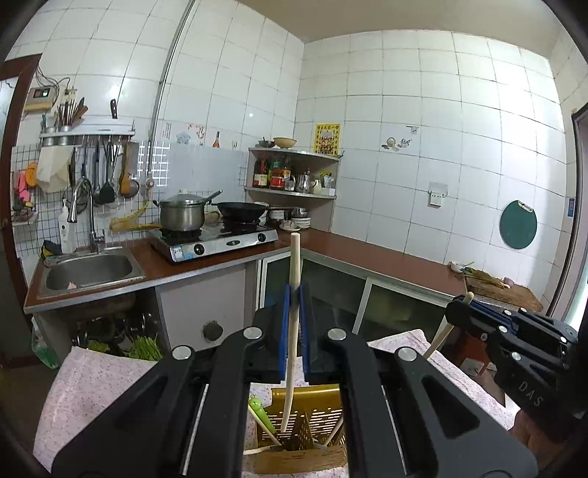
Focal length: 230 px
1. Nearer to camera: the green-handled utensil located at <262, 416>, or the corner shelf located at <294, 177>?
green-handled utensil
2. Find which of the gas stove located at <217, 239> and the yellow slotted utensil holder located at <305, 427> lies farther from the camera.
gas stove
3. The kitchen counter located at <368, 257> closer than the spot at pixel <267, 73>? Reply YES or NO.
YES
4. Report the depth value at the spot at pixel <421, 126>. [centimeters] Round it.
138
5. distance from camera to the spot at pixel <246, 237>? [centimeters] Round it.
125
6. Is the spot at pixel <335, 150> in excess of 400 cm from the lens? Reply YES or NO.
NO
